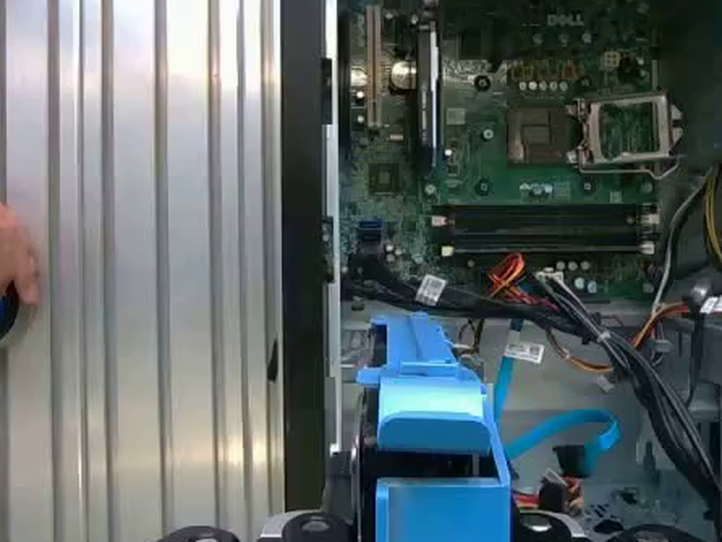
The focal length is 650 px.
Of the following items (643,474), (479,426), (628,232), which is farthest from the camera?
(643,474)

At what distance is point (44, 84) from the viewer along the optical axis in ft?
1.551

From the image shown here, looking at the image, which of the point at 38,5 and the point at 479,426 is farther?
the point at 38,5

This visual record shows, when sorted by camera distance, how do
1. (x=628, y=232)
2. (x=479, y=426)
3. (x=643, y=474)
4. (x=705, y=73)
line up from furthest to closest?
(x=643, y=474), (x=628, y=232), (x=705, y=73), (x=479, y=426)

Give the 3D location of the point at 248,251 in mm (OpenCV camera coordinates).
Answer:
(-84, -15, 482)

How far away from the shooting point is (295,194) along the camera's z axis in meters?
0.301

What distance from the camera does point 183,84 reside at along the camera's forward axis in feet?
1.556

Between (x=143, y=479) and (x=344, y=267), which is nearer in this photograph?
(x=344, y=267)

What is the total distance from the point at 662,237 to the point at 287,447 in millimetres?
322

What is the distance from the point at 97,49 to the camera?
1.548 ft

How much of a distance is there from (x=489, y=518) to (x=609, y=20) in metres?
0.444

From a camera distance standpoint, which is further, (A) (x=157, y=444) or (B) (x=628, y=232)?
(A) (x=157, y=444)

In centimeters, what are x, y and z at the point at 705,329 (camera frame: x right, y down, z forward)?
(21.0, 3.5, 38.8)

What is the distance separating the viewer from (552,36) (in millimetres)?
456

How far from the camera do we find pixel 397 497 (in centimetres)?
10.9

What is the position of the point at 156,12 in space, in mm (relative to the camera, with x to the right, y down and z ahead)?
(-153, -194, 472)

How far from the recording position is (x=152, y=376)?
1.587ft

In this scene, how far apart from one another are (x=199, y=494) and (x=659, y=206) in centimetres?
40.3

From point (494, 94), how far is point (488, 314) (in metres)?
0.167

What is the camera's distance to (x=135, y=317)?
0.482 metres

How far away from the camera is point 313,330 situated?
305 millimetres

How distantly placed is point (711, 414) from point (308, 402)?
32.9 cm

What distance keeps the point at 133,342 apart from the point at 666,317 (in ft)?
1.253
